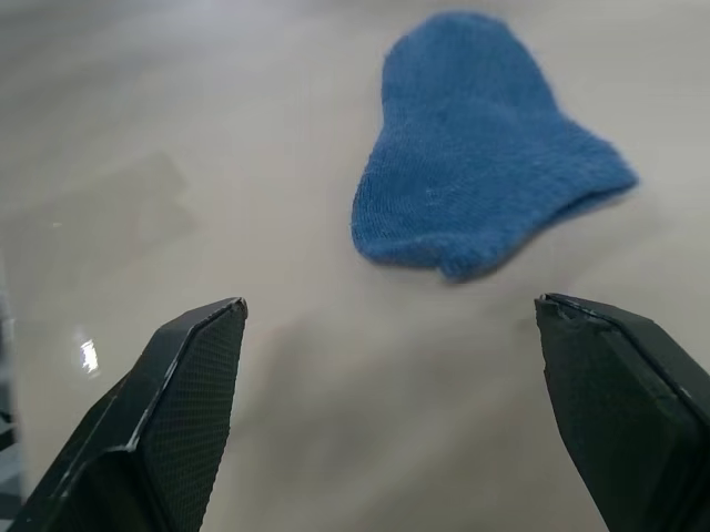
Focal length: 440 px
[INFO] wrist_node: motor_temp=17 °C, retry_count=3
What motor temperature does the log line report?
17 °C
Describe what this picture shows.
A fuzzy blue sock lies on a light, glossy surface, with two black gripper fingers in the foreground.
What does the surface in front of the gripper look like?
It is a smooth, pale, slightly shiny surface.
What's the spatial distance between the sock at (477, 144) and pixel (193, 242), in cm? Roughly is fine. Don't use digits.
Eleven centimetres
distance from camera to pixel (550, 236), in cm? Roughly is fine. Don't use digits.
Fourteen centimetres
